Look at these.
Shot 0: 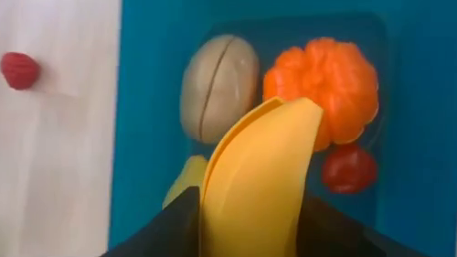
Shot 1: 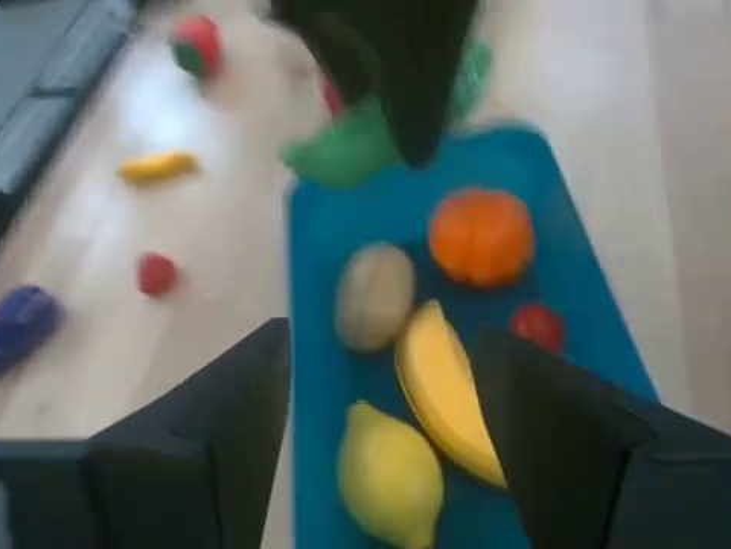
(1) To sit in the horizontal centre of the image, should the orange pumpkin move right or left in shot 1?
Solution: left
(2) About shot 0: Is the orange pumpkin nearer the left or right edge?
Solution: right
